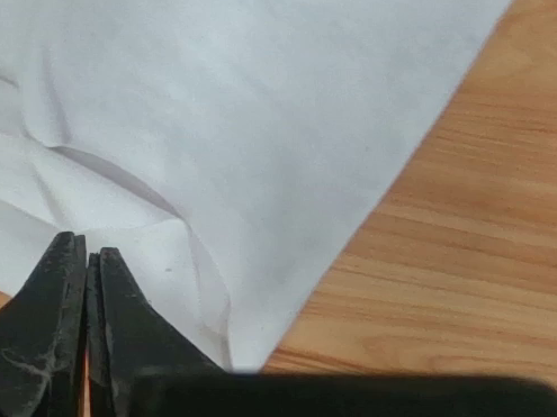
The cloth puckers at <91, 174> lie at a distance from the point at <451, 26> of about 11 centimetres.
The actual distance between the point at <131, 193> and the point at <337, 340> is close to 8 centimetres.
The camera sees the cloth puckers at <91, 174> at a depth of 21 centimetres.
The actual distance between the point at <217, 278> and the point at <425, 174> is close to 7 centimetres.
From where the picture was taken, the point at <203, 334> is about 22 centimetres away.
The vector from the point at <84, 43> to the point at <203, 334> has a length of 9 centimetres.
The image puts the point at <217, 278> at a depth of 22 centimetres.
The image puts the point at <131, 193> at a depth of 21 centimetres.
